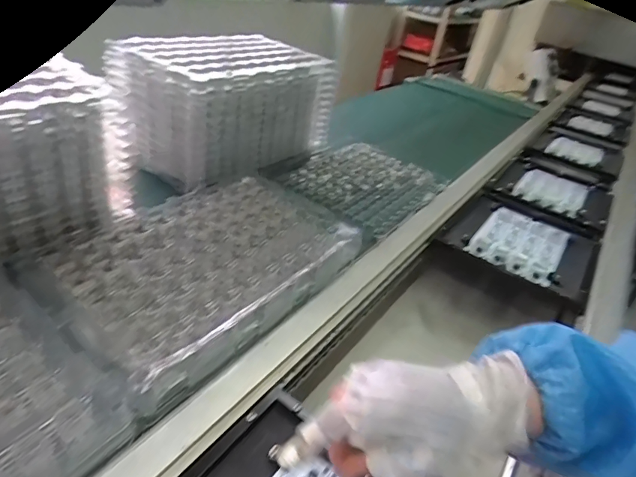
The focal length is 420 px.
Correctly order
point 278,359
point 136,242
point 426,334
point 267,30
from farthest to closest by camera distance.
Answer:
point 267,30 → point 426,334 → point 136,242 → point 278,359

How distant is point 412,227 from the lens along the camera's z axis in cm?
69.9

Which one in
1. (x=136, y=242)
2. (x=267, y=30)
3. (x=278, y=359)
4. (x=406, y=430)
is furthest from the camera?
(x=267, y=30)

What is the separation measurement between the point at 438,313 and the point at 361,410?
1.460ft

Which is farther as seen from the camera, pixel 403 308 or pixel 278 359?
pixel 403 308

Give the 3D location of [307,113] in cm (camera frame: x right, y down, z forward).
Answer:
(-1.9, -23.9, 80.2)

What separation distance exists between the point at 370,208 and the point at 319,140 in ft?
0.703

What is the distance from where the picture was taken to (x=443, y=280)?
2.468 feet

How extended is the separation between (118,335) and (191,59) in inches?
16.91

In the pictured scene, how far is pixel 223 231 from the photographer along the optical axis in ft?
1.700

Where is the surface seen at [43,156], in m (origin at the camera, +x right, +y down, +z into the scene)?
(-0.289, -0.087, 0.442)

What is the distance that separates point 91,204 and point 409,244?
446mm

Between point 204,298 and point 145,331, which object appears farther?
point 204,298

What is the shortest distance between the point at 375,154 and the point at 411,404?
0.634m

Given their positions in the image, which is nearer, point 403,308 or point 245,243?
point 245,243

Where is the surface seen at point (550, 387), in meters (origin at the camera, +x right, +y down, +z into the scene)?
(0.157, 0.101, 0.283)

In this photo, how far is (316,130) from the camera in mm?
825

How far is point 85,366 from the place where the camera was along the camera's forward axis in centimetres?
34.7

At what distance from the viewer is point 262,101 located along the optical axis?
27.16 inches

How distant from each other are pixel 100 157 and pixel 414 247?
1.475 feet

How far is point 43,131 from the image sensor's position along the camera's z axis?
0.429m

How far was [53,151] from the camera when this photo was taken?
17.52 inches

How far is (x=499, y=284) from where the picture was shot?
0.754 metres
